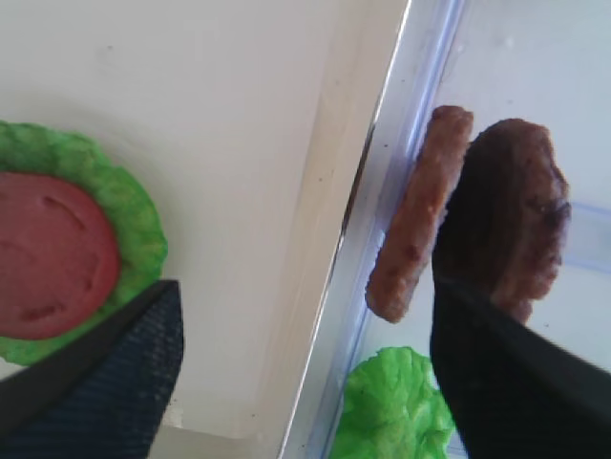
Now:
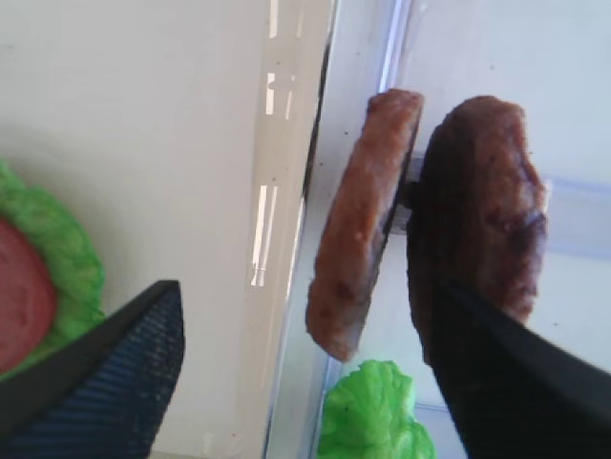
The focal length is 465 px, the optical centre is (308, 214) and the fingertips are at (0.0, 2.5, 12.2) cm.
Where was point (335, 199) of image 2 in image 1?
[410, 180]
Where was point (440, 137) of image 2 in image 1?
[475, 150]
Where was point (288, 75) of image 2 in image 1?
[345, 91]
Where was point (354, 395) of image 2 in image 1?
[371, 378]
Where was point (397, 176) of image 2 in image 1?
[460, 166]
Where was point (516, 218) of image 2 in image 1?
[550, 203]
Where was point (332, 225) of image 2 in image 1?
[408, 200]
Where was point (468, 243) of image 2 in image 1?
[504, 226]
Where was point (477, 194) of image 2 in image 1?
[515, 188]
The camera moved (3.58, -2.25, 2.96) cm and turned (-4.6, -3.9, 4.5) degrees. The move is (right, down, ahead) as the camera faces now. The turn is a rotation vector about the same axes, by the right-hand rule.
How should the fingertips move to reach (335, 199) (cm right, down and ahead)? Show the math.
Match in image 1: (410, 180)
Lens distortion: small
With the camera's turn undone = (410, 180) rotated by (4.6, 3.9, -4.5) degrees = (440, 132)
Disparity in x = 440 - 335 = 105 px
Pixels from centre = 440 - 308 = 132 px
Depth = (focal length * move right - pixels from centre * move ahead) / disparity = (465 * 3.58 - 132 * 2.96) / 105 = (1664.7 - 390.72) / 105 = 1273.98 / 105 = 12.1 cm
Right of the camera = (x - centre x) * depth / focal length = (335 - 308) * 12.1 / 465 = 0.7 cm
Down from the camera = (y - centre y) * depth / focal length = (199 - 214) * 12.1 / 465 = -0.4 cm
Offset = (right, down, depth) - fingertips = (0.7, -0.4, 12.1) - (0.0, 2.5, 12.2) = (0.7, -2.9, -0.1) cm
Between the fingers? no
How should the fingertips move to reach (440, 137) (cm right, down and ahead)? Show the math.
Match in image 1: (475, 150)
Lens distortion: small
With the camera's turn undone = (475, 150) rotated by (4.6, 3.9, -4.5) degrees = (507, 94)
Disparity in x = 507 - 440 = 67 px
Pixels from centre = 507 - 308 = 199 px
Depth = (focal length * move right - pixels from centre * move ahead) / disparity = (465 * 3.58 - 199 * 2.96) / 67 = (1664.7 - 589.04) / 67 = 1075.66 / 67 = 16.1 cm
Right of the camera = (x - centre x) * depth / focal length = (440 - 308) * 16.1 / 465 = 4.6 cm
Down from the camera = (y - centre y) * depth / focal length = (137 - 214) * 16.1 / 465 = -2.7 cm
Offset = (right, down, depth) - fingertips = (4.6, -2.7, 16.1) - (0.0, 2.5, 12.2) = (4.6, -5.2, 3.9) cm
Between the fingers? no
